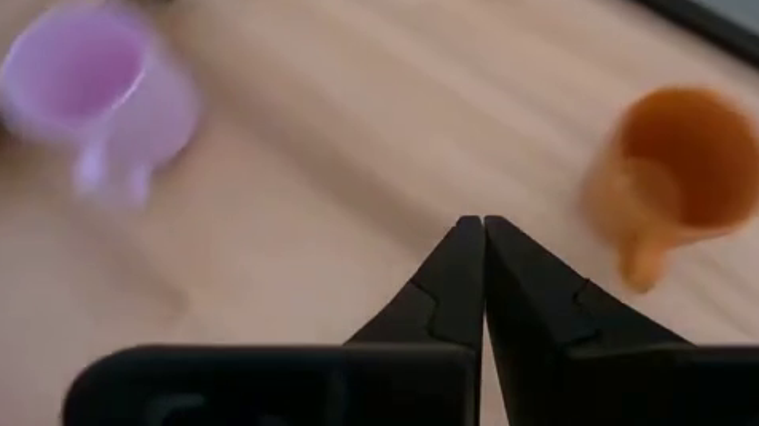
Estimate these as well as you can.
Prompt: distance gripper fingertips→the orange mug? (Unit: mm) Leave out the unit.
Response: 298

